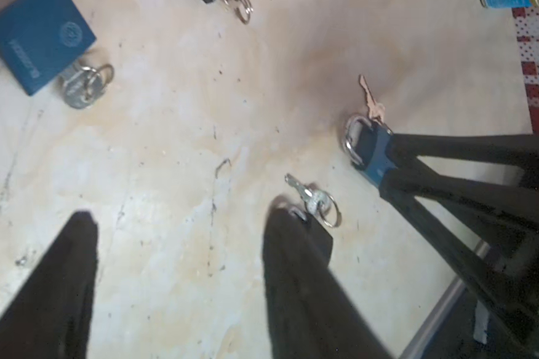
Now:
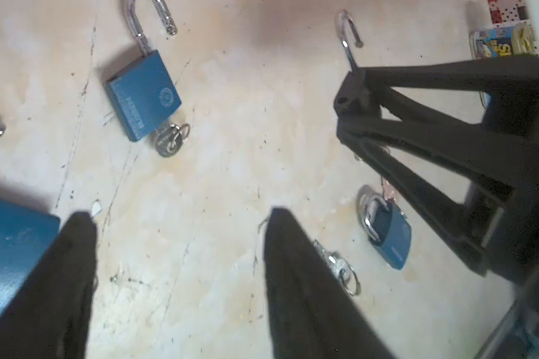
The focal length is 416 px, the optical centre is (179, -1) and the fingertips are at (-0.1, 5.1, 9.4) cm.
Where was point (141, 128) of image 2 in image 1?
[36, 78]
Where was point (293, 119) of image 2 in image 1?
[255, 42]
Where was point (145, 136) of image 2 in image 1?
[47, 86]
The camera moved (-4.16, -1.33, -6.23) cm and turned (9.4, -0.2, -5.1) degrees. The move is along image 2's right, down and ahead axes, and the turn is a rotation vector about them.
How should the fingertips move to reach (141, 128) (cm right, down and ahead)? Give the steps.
In image 1: (36, 78)
Lens distortion: small
Without the rotation = (36, 78) rotated by (-9.4, 0.2, 5.1) degrees = (22, 138)
Shift in x = 22 - 141 = -119 px
Pixels from centre = 22 - 179 = -157 px
Depth = (focal length × move right - pixels from centre × move ahead) / shift = (416 × (-4.16) - (-157) × (-6.23)) / (-119) = (-1730.56 - 978.11) / (-119) = -2708.67 / (-119) = 22.8 cm
Right of the camera ≈ -2.1 cm
Down from the camera ≈ 6.6 cm
From the fingertips = (right, down, depth) - fingertips = (-2.1, 6.6, 22.8) - (-0.1, 5.1, 9.4) = (-2.0, 1.5, 13.4) cm
Between the fingers? no
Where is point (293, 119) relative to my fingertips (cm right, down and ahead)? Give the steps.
In image 1: (255, 42)
Lens distortion: small
Without the rotation = (255, 42) rotated by (-9.4, 0.2, 5.1) degrees = (252, 120)
Shift in x = 252 - 293 = -41 px
Pixels from centre = 252 - 179 = 73 px
Depth = (focal length × move right - pixels from centre × move ahead) / shift = (416 × (-4.16) - 73 × (-6.23)) / (-41) = (-1730.56 - (-454.79)) / (-41) = -1275.77 / (-41) = 31.1 cm
Right of the camera ≈ 8.5 cm
Down from the camera ≈ 8.4 cm
From the fingertips = (right, down, depth) - fingertips = (8.5, 8.4, 31.1) - (-0.1, 5.1, 9.4) = (8.6, 3.3, 21.7) cm
Between the fingers? no
